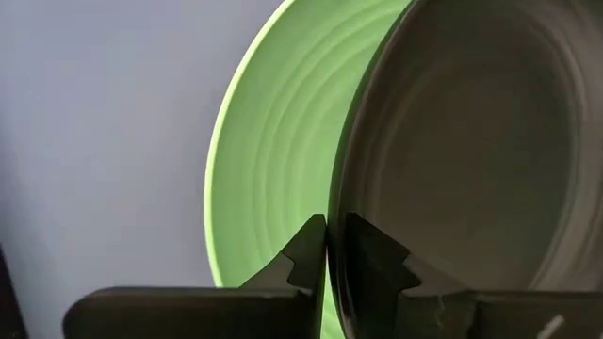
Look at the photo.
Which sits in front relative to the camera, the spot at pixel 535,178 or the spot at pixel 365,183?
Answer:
The spot at pixel 365,183.
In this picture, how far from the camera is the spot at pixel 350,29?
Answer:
14.7 centimetres.
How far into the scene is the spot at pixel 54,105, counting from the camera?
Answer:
16.3 centimetres.
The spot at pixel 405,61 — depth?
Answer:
10.3 centimetres.
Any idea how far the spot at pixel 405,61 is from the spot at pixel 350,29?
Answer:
5.6 centimetres.
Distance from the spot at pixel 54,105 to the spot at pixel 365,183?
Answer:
17.1 centimetres.
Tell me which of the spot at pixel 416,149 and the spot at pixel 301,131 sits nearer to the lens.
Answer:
The spot at pixel 416,149.
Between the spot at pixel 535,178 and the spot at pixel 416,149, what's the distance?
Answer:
6.3 centimetres.
